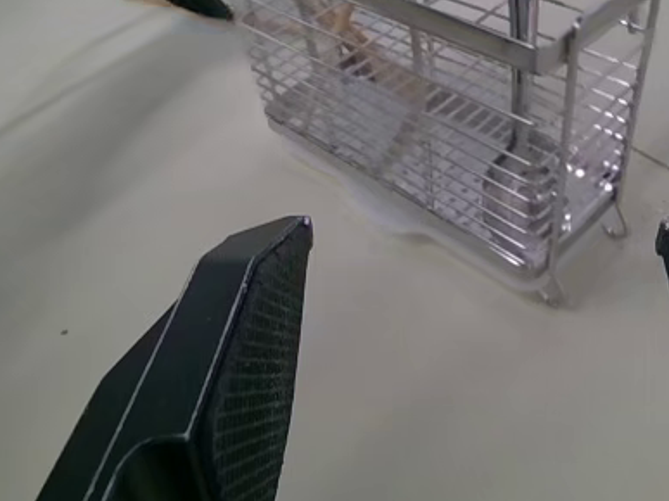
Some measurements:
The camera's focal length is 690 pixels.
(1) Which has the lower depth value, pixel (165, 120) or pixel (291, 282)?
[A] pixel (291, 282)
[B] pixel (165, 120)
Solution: A
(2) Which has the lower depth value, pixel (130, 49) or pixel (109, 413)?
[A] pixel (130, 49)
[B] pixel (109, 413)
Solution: B
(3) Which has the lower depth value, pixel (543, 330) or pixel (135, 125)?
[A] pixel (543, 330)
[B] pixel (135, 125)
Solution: A
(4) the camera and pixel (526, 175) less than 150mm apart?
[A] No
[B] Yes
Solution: A
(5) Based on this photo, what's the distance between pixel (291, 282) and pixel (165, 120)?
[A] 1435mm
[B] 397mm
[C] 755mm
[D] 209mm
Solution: B
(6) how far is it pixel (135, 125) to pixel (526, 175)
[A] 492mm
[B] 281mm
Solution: B
